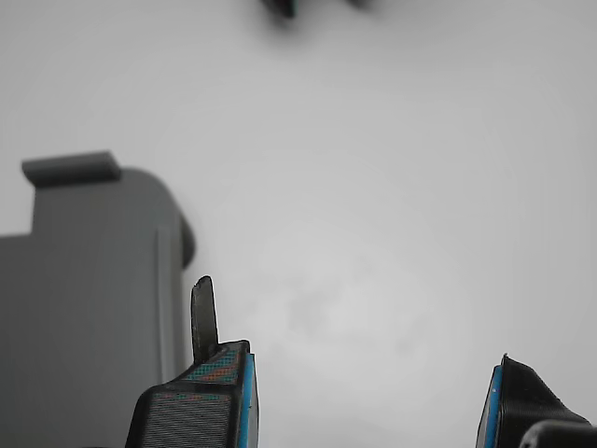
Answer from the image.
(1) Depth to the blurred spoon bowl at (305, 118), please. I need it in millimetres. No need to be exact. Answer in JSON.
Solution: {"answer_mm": null}
(2) Find a plain white tabletop. Give the pixel, then the depth in millimetres. Answer in JSON.
Solution: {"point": [392, 206], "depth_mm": 374}
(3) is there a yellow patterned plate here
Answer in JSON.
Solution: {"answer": false}
(4) Tell me the distance from the viewpoint to the spot at pixel (354, 357). I need it in millimetres. No need to be exact. Answer in JSON.
Solution: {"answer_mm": 346}
